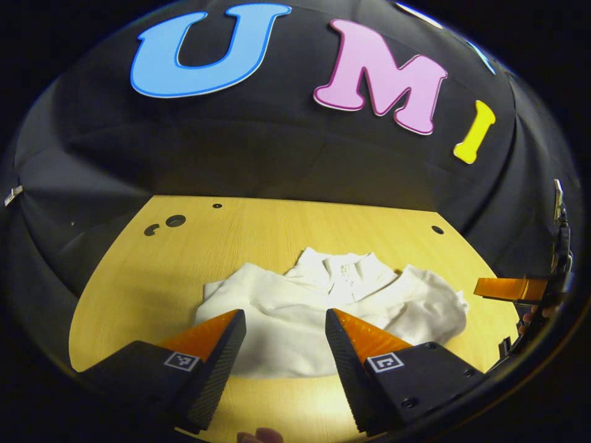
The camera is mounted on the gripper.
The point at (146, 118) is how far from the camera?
26.2 cm
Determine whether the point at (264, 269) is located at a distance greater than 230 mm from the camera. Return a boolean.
true
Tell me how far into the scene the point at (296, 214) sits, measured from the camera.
52.6 cm
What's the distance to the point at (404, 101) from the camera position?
27.7 cm
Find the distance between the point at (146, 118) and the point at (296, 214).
46.1 cm
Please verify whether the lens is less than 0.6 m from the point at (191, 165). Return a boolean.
true
